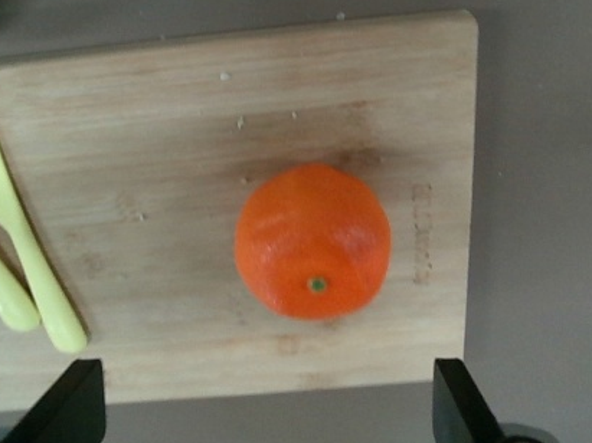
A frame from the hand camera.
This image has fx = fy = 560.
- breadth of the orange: 0.070 metres
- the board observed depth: 0.271 metres
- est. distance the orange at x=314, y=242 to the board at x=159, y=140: 0.095 metres
